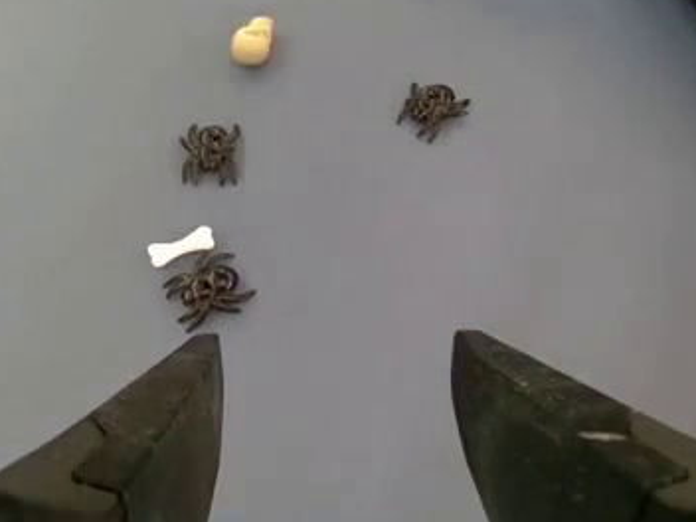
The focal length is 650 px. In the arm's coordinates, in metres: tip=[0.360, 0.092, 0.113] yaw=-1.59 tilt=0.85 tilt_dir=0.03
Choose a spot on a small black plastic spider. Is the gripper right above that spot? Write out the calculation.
Small black plastic spider: at (208, 143)
Going straight down, the gripper lands at: (329, 484)
Offset right in the image ≈ -0.045 m
Offset up in the image ≈ 0.133 m
Image right, in the arm's axes = (cos(yaw), sin(yaw)) = (cos(-1.59), sin(-1.59)) = (-0.019, -1.000)
Image up, in the arm's axes = (-sin(yaw), cos(yaw)) = (1.000, -0.019)
Move = offset right × image right + offset up × image up = -0.045 × (-0.019, -1.000) + 0.133 × (1.000, -0.019) = (0.134, 0.042) m
Goal = tip + move = (0.360, 0.092) + (0.134, 0.042) = (0.494, 0.134) m
Length of the move = √(0.134² + 0.042²) = 0.140 m
Lined up (within 0.02 m)? 0.140 ≥ 0.02, so no
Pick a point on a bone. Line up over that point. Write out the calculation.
Bone: at (200, 242)
Going straight down, the gripper lands at: (329, 484)
Offset right in the image ≈ -0.046 m
Offset up in the image ≈ 0.088 m
Image right, in the arm's axes = (cos(yaw), sin(yaw)) = (cos(-1.59), sin(-1.59)) = (-0.019, -1.000)
Image up, in the arm's axes = (-sin(yaw), cos(yaw)) = (1.000, -0.019)
Move = offset right × image right + offset up × image up = -0.046 × (-0.019, -1.000) + 0.088 × (1.000, -0.019) = (0.089, 0.044) m
Goal = tip + move = (0.360, 0.092) + (0.089, 0.044) = (0.449, 0.136) m
Length of the move = √(0.089² + 0.044²) = 0.099 m
Lined up already (within 0.02 m)? 0.099 ≥ 0.02, so no
